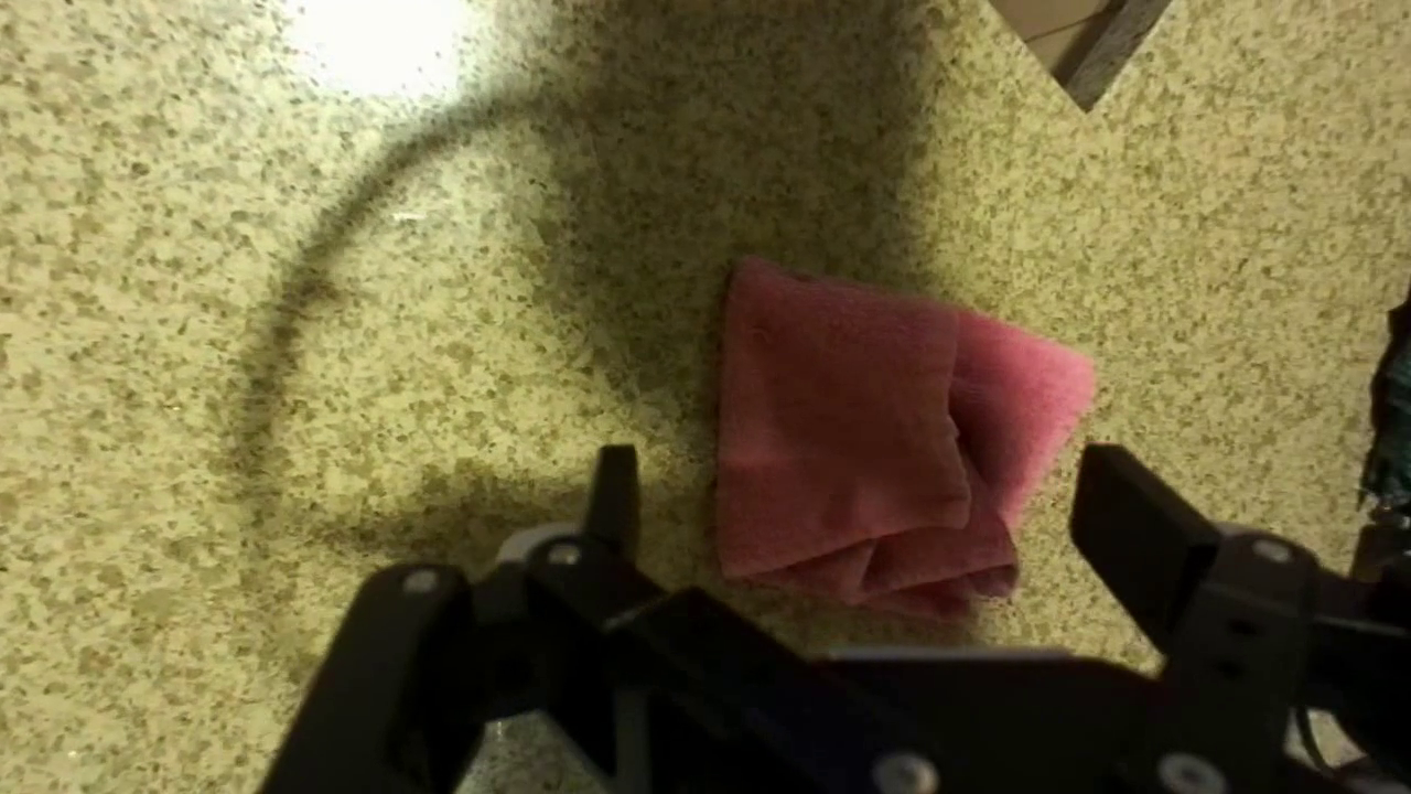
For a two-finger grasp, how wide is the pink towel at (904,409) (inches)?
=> 5.8 inches
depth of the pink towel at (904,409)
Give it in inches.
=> 13.2 inches
